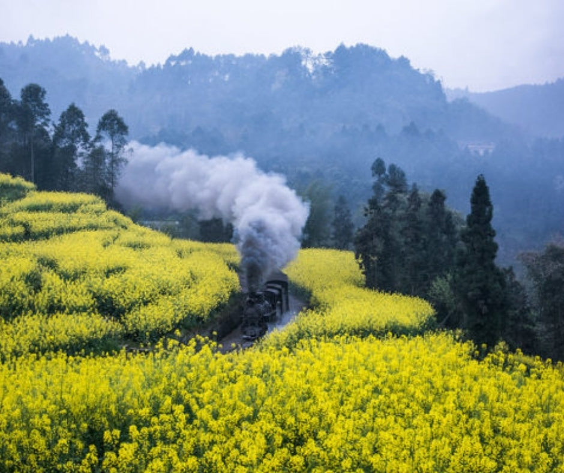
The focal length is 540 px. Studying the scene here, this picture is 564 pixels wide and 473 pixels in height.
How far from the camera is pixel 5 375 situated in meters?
15.4

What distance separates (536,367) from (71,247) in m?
27.3

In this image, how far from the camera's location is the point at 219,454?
1128 centimetres

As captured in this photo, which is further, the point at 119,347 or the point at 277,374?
the point at 119,347

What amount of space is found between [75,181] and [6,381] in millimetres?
54743

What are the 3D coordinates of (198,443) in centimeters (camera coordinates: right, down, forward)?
(-187, 462, 1216)

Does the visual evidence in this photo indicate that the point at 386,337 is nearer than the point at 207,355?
No

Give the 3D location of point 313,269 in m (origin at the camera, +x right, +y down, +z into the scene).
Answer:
(2.67, 2.77, 46.09)

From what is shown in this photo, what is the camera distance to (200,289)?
1209 inches

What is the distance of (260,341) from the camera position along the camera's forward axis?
24.4 meters

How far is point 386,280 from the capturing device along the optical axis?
38.9 meters

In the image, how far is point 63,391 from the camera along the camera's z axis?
13766 mm

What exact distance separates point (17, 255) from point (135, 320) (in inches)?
439

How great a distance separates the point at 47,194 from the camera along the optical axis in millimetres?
49406

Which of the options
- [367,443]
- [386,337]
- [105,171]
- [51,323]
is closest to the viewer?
[367,443]

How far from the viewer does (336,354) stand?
18.6 metres

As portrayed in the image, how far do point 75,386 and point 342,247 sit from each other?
53069 mm

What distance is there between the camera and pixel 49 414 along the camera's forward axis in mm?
12922

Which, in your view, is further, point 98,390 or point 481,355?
point 481,355

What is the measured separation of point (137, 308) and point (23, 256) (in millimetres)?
9396

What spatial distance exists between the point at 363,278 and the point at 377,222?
8.04 meters

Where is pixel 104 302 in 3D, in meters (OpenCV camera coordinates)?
(-8.75, 3.23, 26.80)

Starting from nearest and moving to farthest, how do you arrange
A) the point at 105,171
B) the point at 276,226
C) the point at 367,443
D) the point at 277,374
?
the point at 367,443 < the point at 277,374 < the point at 276,226 < the point at 105,171
